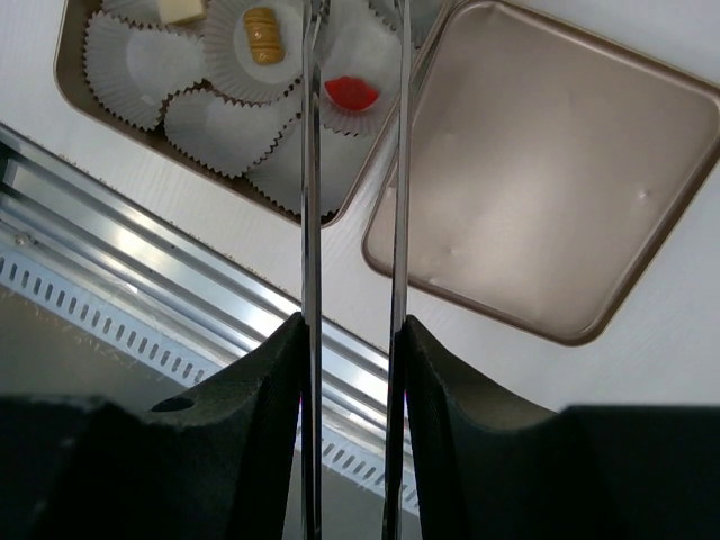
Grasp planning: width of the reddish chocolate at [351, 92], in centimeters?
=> About 2.0 cm.
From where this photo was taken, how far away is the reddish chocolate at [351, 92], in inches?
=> 10.8 in from the camera.
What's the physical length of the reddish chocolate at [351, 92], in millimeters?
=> About 33 mm, I think.
